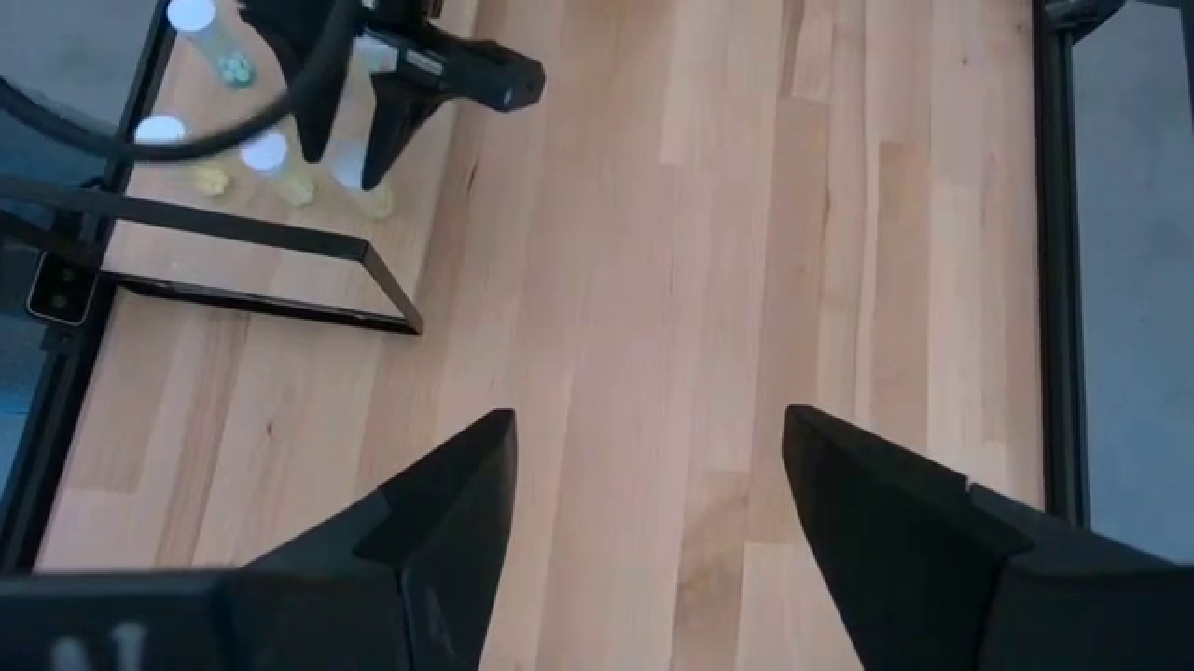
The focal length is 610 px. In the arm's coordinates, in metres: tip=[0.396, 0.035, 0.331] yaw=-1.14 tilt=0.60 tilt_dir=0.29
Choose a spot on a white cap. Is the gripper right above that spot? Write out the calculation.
White cap: at (159, 129)
Where the gripper would land: (566, 468)
Offset right in the image ≈ -0.242 m
Offset up in the image ≈ 0.187 m
Image right, in the arm's axes = (cos(yaw), sin(yaw)) = (cos(-1.14), sin(-1.14)) = (0.418, -0.909)
Image up, in the arm's axes = (-sin(yaw), cos(yaw)) = (0.909, 0.418)
Move = offset right * image right + offset up * image up = -0.242 * (0.418, -0.909) + 0.187 * (0.909, 0.418) = (0.069, 0.298) m
Goal = tip + move = (0.396, 0.035) + (0.069, 0.298) = (0.465, 0.333) m
Length of the move = sqrt(0.069^2 + 0.298^2) = 0.306 m
Lined up (within 0.02 m)? 0.306 >= 0.02, so no
